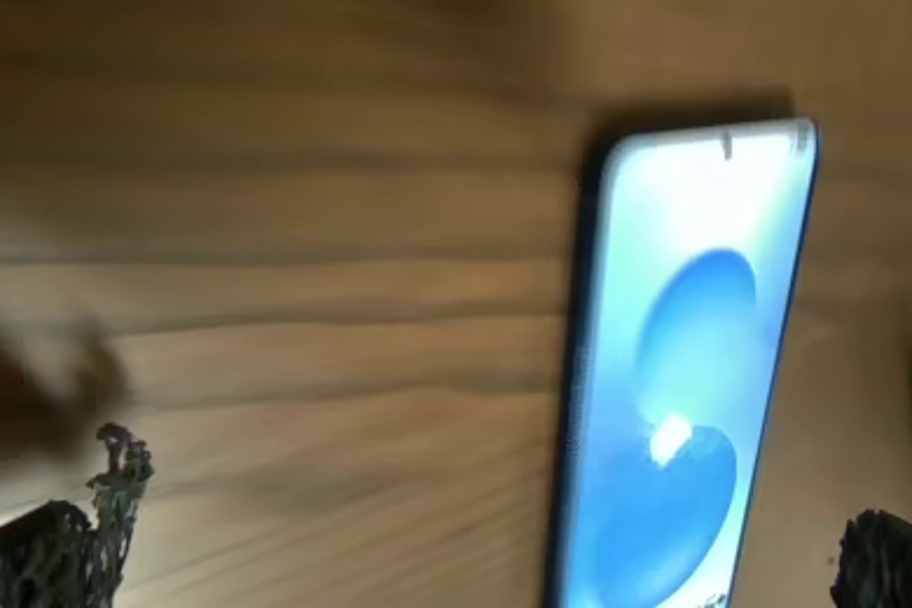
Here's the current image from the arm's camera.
> pointing line of jaws within 40 mm of the phone near x=695, y=190
(Y/N)
N
> Along the tool's pointing axis, how far past the tip is the phone near x=695, y=190? A rough figure will do. Use a full sentence.
Projected onto the approach axis, the distance from the fingertips to the phone near x=695, y=190 comes to 86 mm.
